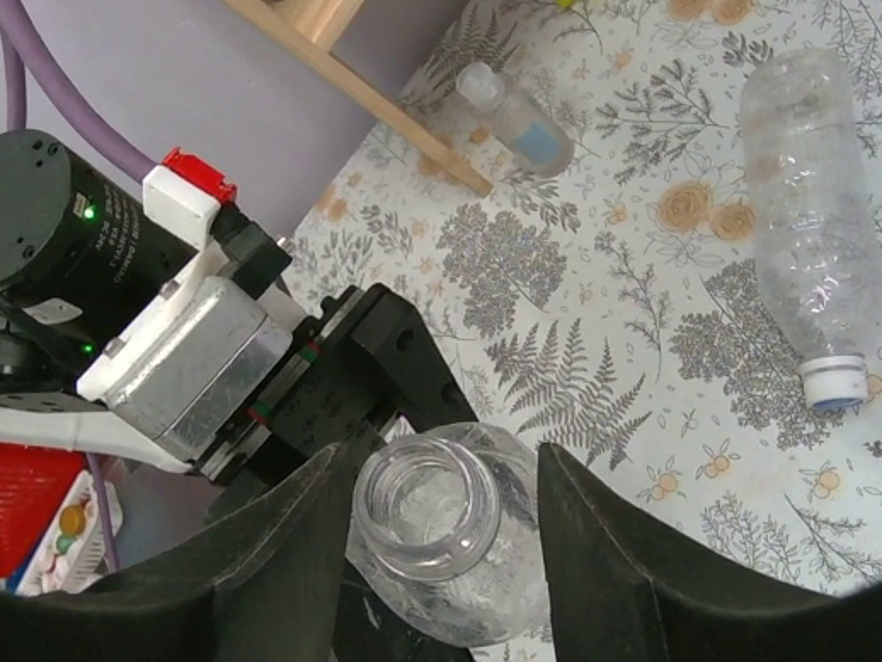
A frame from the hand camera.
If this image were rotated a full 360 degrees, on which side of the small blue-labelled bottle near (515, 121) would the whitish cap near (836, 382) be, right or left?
right
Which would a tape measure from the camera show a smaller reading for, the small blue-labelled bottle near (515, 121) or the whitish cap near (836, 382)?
the whitish cap
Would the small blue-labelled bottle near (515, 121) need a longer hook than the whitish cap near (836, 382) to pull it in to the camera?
yes
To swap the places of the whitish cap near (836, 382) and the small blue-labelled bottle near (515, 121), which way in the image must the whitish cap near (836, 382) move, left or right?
left
